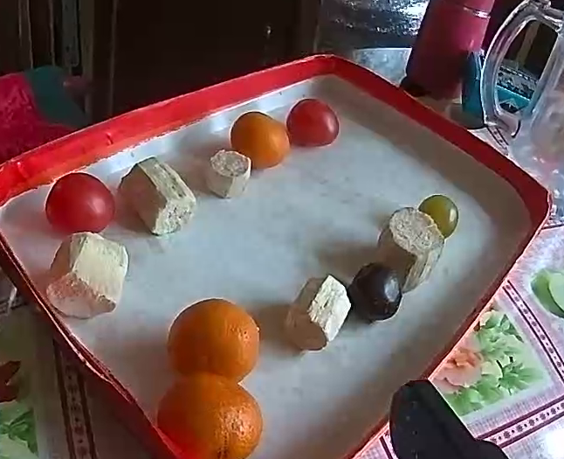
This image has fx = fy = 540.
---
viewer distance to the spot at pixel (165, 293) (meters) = 0.239
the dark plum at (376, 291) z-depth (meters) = 0.246
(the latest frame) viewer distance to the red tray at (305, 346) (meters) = 0.230
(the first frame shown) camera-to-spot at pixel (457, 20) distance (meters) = 0.504
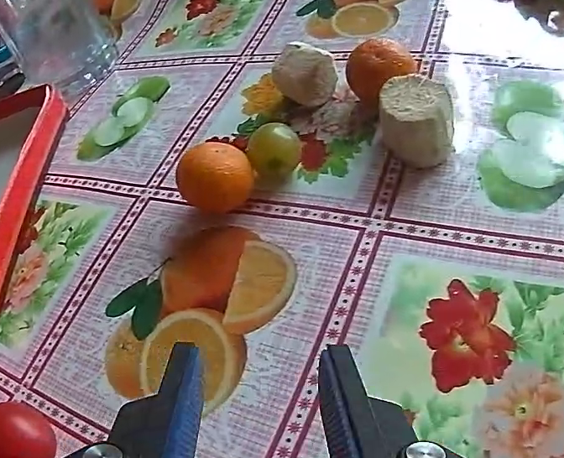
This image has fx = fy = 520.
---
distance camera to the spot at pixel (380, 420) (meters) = 0.092
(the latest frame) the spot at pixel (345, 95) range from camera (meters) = 0.276
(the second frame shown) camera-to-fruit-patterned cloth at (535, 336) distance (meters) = 0.163
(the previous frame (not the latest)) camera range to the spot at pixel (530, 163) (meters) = 0.374
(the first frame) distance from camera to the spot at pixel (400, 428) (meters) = 0.108
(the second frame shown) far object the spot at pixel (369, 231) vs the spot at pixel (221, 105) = spot at pixel (221, 105)
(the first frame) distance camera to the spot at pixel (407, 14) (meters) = 0.774
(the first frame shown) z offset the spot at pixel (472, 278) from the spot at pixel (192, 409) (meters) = 0.131
